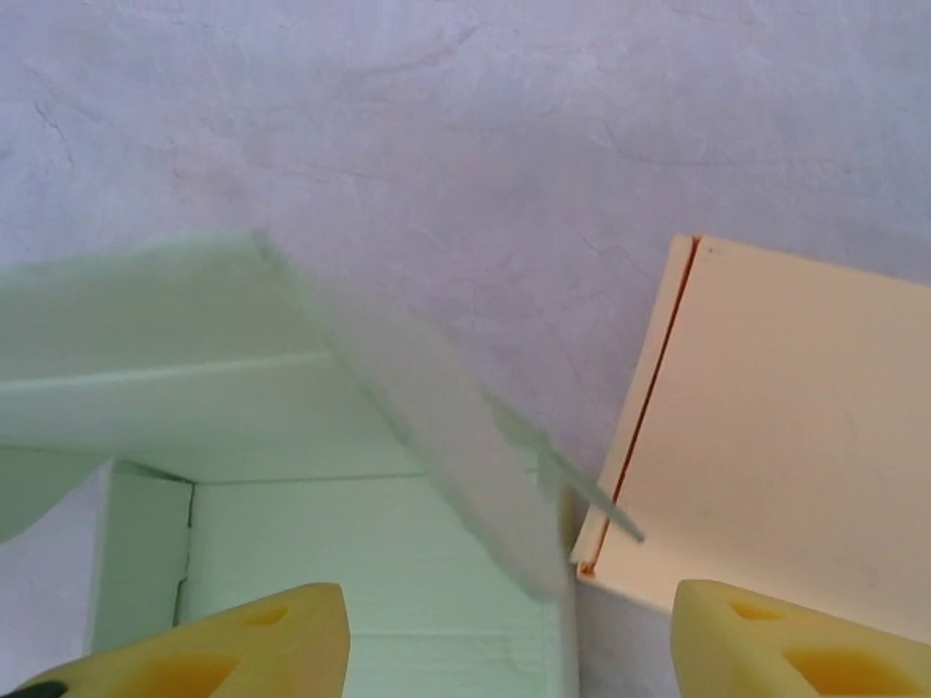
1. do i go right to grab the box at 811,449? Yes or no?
yes
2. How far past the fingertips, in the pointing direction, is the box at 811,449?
Around 3 inches forward.
